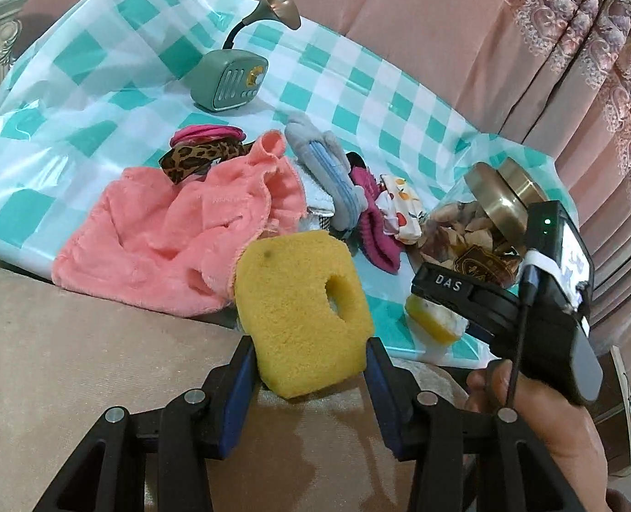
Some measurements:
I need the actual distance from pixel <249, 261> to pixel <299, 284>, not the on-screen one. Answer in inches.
Approximately 1 in

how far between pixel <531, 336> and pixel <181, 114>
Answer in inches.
Approximately 16 in

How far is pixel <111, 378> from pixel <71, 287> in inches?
Approximately 3 in

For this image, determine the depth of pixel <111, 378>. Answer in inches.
Approximately 4 in

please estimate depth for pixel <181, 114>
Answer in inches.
Approximately 12 in

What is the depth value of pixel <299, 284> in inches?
Approximately 5 in

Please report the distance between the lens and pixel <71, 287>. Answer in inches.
Approximately 5 in

